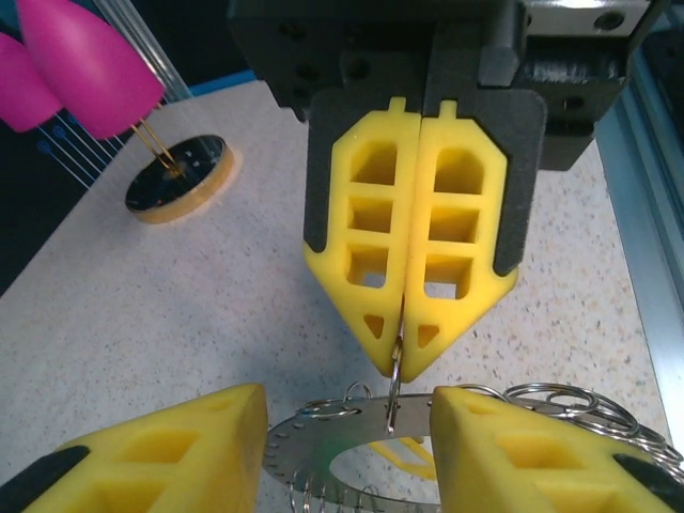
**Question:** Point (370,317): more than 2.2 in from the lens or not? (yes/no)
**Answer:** Yes.

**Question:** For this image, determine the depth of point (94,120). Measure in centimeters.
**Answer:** 36.4

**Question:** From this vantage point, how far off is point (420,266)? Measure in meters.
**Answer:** 0.095

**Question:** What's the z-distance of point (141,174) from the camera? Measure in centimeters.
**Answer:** 58.0

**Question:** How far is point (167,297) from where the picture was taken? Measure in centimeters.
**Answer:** 42.5

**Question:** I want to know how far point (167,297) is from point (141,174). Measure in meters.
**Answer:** 0.243

